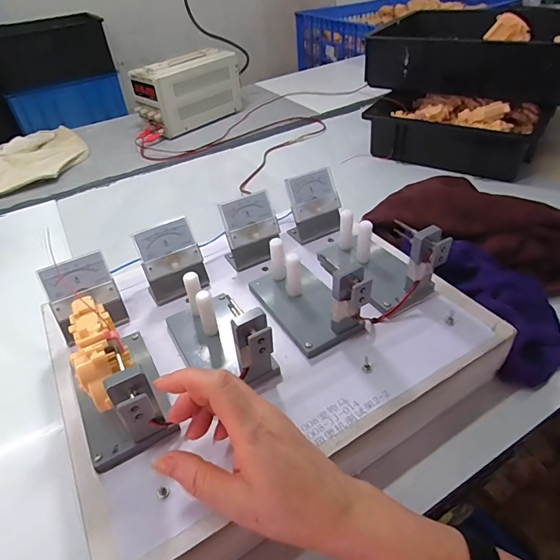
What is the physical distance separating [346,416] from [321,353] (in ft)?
0.22

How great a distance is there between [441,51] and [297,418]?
76.9cm

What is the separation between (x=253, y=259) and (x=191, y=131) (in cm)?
68.5

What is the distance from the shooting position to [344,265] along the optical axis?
1.634 ft

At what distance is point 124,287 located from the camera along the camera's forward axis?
0.48 metres

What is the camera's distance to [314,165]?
86.6 cm

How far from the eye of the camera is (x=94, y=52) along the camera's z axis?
5.856 ft

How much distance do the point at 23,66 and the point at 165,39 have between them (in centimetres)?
69.5

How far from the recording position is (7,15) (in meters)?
1.76

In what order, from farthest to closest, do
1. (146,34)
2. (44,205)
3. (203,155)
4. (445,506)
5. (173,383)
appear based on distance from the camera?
(146,34) → (203,155) → (44,205) → (445,506) → (173,383)

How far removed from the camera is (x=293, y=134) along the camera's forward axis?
967 mm

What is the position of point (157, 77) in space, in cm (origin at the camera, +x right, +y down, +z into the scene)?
(-28.6, -47.0, 90.8)

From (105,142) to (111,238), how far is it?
1.482 ft

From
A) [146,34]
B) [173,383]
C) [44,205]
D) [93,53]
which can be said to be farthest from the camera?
[146,34]

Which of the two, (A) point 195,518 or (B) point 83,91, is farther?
(B) point 83,91

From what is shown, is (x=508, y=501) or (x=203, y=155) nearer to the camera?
(x=508, y=501)

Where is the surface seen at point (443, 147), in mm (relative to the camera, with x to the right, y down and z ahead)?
(307, -250, 760)

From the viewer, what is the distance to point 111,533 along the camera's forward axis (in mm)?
281

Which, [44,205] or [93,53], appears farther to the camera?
[93,53]

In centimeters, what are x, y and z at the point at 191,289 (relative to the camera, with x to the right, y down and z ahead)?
(-8.7, 0.8, 39.4)

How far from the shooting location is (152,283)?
437mm

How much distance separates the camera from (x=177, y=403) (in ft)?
0.96

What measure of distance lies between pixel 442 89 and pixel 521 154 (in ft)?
0.86
